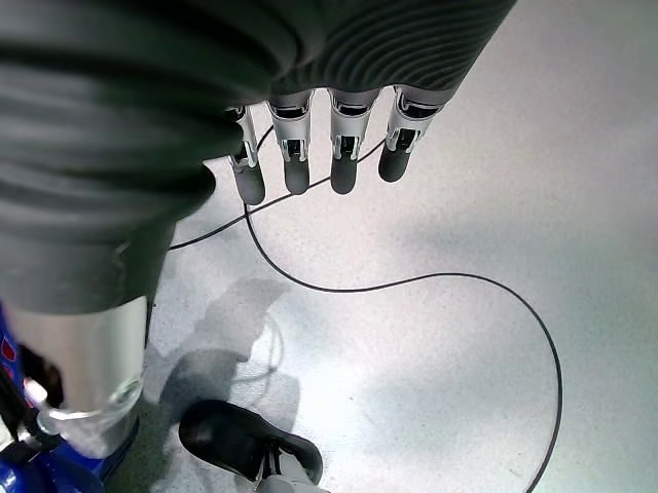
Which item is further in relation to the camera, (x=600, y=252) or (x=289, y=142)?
(x=600, y=252)

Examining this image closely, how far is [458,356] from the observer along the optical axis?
0.542m

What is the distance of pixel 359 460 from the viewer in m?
0.490

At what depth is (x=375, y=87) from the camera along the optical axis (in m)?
0.080

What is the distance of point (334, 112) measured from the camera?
0.132 meters

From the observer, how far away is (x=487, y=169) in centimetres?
64.9

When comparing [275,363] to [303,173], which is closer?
[303,173]

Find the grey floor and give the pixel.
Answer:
(463, 204)

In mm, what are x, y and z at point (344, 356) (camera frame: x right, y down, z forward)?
(50, 152, 521)

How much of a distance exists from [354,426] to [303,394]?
0.092 metres

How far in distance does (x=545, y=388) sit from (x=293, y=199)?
1.777ft

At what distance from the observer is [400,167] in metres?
0.166

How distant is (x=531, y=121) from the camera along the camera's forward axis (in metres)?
0.704

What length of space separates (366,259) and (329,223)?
0.091 metres

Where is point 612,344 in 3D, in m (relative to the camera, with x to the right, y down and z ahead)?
(0.547, 0.149, 0.589)

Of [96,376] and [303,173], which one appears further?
[303,173]

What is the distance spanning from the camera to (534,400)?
54.3 centimetres

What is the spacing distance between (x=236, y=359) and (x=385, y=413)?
0.812ft
